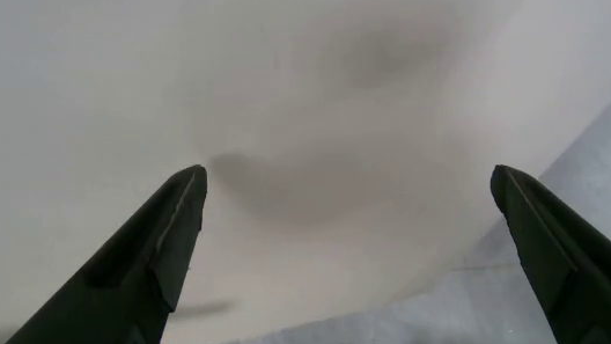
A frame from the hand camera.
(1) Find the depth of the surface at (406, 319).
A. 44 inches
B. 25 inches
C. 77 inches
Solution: B
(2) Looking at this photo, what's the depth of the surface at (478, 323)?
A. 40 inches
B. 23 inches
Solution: B
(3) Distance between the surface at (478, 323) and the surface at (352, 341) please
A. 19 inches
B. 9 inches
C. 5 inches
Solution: B
